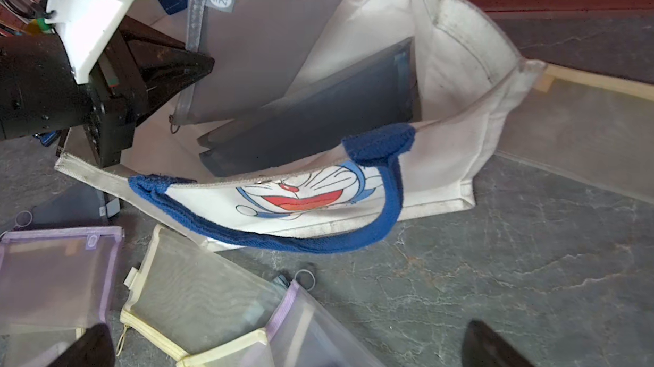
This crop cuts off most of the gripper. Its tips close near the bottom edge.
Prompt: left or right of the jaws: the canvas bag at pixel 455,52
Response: To grasp the canvas bag at pixel 455,52, the jaws have to slide right.

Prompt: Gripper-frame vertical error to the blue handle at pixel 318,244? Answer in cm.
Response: The TCP, moving up or down in gripper coordinates to center on the blue handle at pixel 318,244, needs to go 14.6 cm down.

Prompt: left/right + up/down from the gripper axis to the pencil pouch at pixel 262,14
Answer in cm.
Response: To center the pencil pouch at pixel 262,14 on the tool axis, the gripper moves 1.5 cm to the left and 4.9 cm up.

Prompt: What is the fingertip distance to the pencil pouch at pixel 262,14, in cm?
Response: The separation between the fingertips and the pencil pouch at pixel 262,14 measures 22.7 cm.

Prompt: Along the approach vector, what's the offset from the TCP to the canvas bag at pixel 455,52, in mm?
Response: Counting only the direction the gripper points, the canvas bag at pixel 455,52 is ahead of the jaw tips by 176 mm.

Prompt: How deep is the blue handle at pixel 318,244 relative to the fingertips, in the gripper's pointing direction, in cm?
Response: The remaining forward travel before the fingers are even with the blue handle at pixel 318,244 is 20.6 cm.

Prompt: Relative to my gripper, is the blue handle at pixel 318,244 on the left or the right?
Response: To line up with the blue handle at pixel 318,244, the gripper must shift right.

